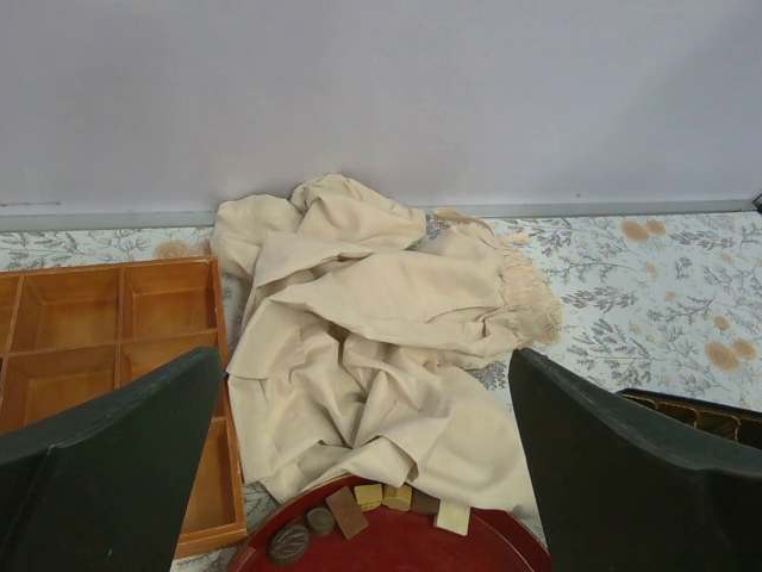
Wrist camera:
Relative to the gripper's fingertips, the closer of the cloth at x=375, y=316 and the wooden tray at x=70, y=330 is the cloth.
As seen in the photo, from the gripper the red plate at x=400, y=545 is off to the right.
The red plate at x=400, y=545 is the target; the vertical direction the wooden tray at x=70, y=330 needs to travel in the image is down.
